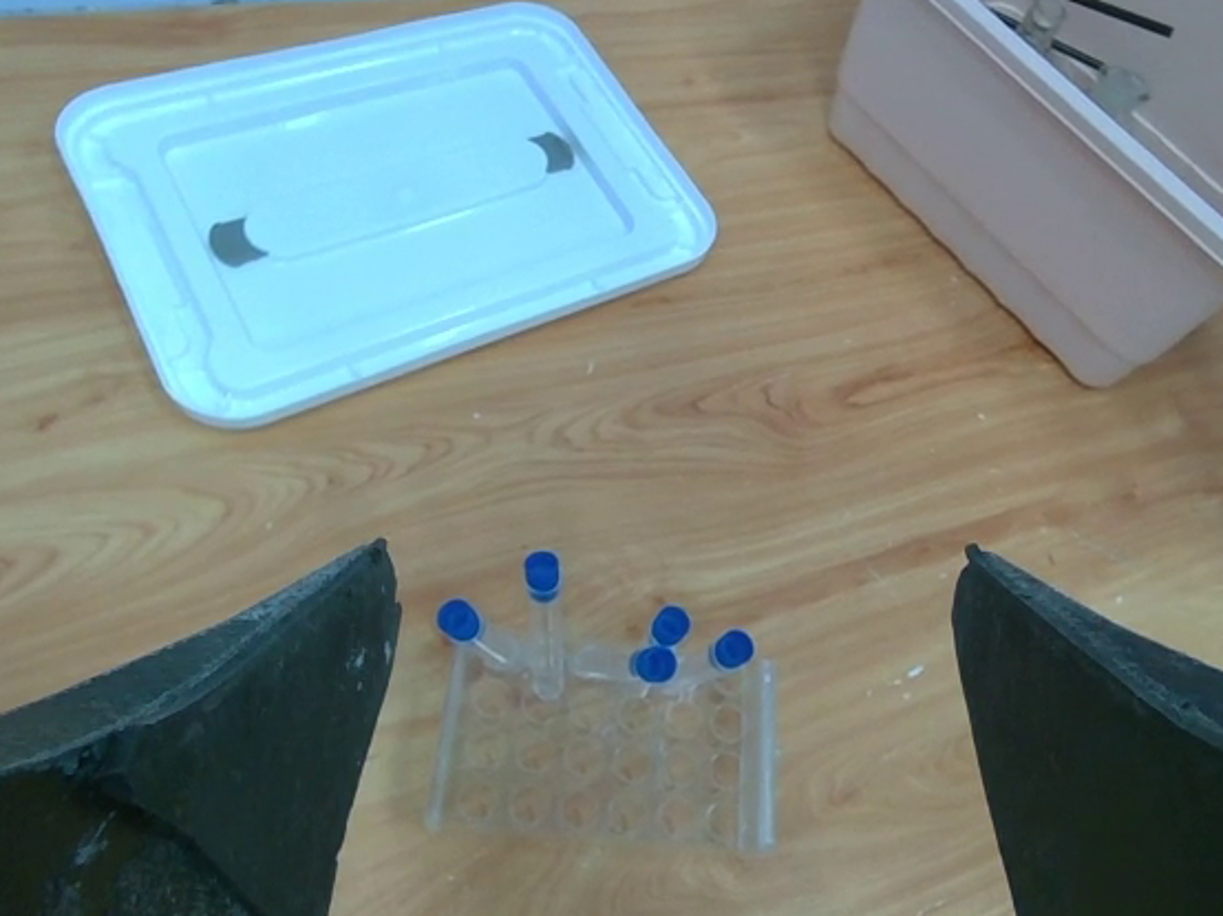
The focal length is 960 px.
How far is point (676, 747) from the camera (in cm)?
40.9
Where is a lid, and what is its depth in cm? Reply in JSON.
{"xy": [391, 190], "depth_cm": 51.7}
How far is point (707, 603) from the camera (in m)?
0.44
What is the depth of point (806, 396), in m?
0.51
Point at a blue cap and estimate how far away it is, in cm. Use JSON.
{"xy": [541, 563], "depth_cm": 34.7}
